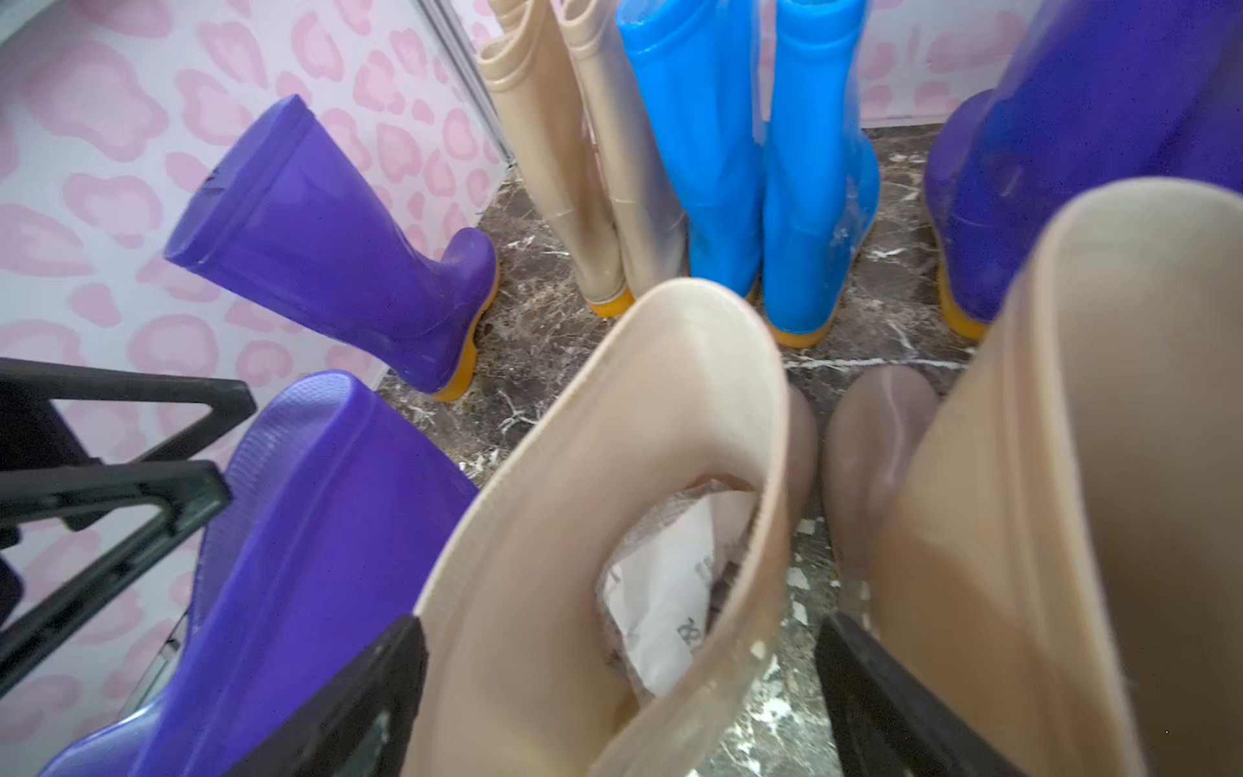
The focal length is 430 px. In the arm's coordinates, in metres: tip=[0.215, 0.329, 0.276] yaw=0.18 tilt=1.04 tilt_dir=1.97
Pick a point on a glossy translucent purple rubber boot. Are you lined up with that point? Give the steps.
Glossy translucent purple rubber boot: pixel (1115, 101)
Spot straight below the gripper: (684, 649)
Gap right in the image ≈ 0.200 m
Gap up in the image ≈ 0.190 m
Image right, in the arm's axes = (cos(yaw), sin(yaw)) = (cos(0.18), sin(0.18)) = (0.984, 0.179)
Image up, in the arm's axes = (-sin(yaw), cos(yaw)) = (-0.179, 0.984)
Move = gap right × image right + gap up × image up = 0.200 × (0.984, 0.179) + 0.190 × (-0.179, 0.984) = (0.163, 0.223) m
New position = tip + move = (0.215, 0.329) + (0.163, 0.223) = (0.378, 0.552) m
Length of the move = √(0.163² + 0.223²) = 0.276 m
Lined up (within 0.02 m)? 0.276 ≥ 0.02, so no
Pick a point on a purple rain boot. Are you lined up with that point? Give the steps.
Purple rain boot: pixel (287, 230)
Spot straight below the gripper: (684, 649)
Gap right in the image ≈ -0.292 m
Gap up in the image ≈ 0.270 m
Image right, in the arm's axes = (cos(yaw), sin(yaw)) = (cos(0.18), sin(0.18)) = (0.984, 0.179)
Image up, in the arm's axes = (-sin(yaw), cos(yaw)) = (-0.179, 0.984)
Move = gap right × image right + gap up × image up = -0.292 × (0.984, 0.179) + 0.270 × (-0.179, 0.984) = (-0.336, 0.213) m
New position = tip + move = (0.215, 0.329) + (-0.336, 0.213) = (-0.121, 0.542) m
Length of the move = √((-0.336)² + 0.213²) = 0.398 m
Lined up (within 0.02 m)? 0.398 ≥ 0.02, so no
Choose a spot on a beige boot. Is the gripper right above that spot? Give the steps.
Beige boot: pixel (524, 60)
Spot straight below the gripper: (684, 649)
Gap right in the image ≈ -0.065 m
Gap up in the image ≈ 0.294 m
Image right, in the arm's axes = (cos(yaw), sin(yaw)) = (cos(0.18), sin(0.18)) = (0.984, 0.179)
Image up, in the arm's axes = (-sin(yaw), cos(yaw)) = (-0.179, 0.984)
Move = gap right × image right + gap up × image up = -0.065 × (0.984, 0.179) + 0.294 × (-0.179, 0.984) = (-0.117, 0.278) m
New position = tip + move = (0.215, 0.329) + (-0.117, 0.278) = (0.098, 0.607) m
Length of the move = √((-0.117)² + 0.278²) = 0.302 m
Lined up (within 0.02 m)? 0.302 ≥ 0.02, so no
